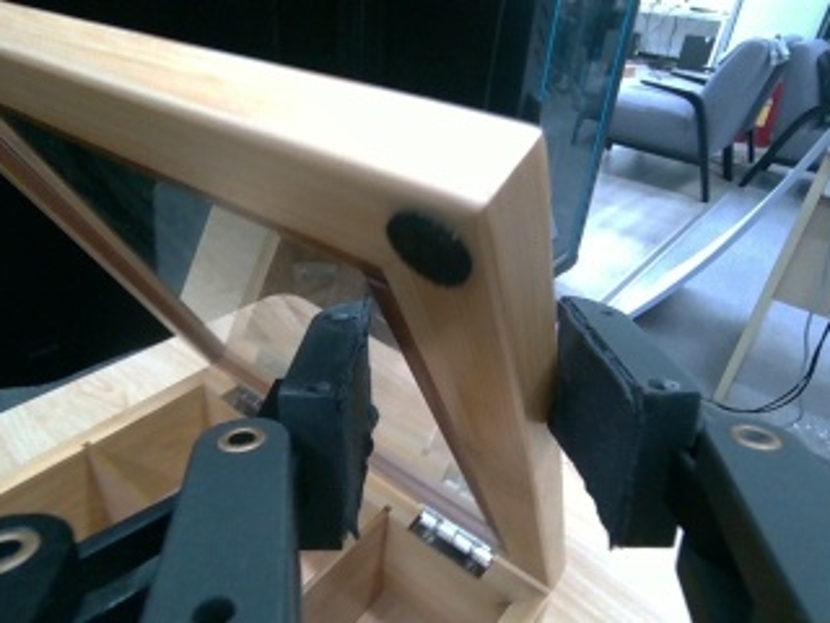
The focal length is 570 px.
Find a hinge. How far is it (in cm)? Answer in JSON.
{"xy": [455, 543], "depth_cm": 25.0}
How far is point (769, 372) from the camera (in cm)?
162.5
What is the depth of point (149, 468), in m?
0.307
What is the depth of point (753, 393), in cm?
154.5
